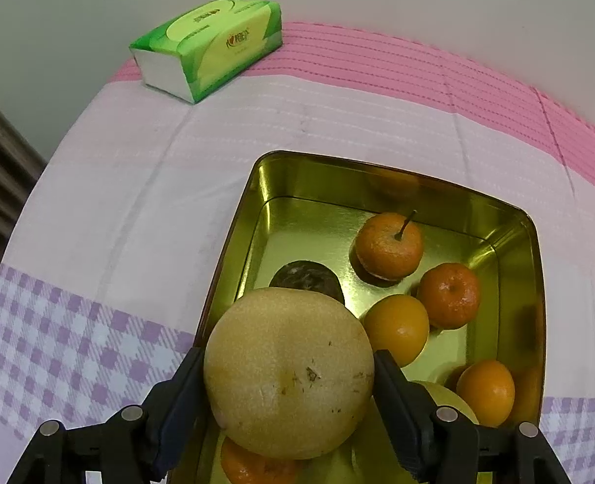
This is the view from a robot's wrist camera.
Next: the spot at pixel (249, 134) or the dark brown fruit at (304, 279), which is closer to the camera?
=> the dark brown fruit at (304, 279)
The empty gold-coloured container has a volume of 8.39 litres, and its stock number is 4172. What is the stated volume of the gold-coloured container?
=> 8.39 litres
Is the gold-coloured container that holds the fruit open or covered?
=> The container is open at the top.
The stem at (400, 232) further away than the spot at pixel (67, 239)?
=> no
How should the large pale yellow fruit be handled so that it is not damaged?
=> Grip it gently to avoid bruising.
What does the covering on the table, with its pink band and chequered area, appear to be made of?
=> Woven fabric
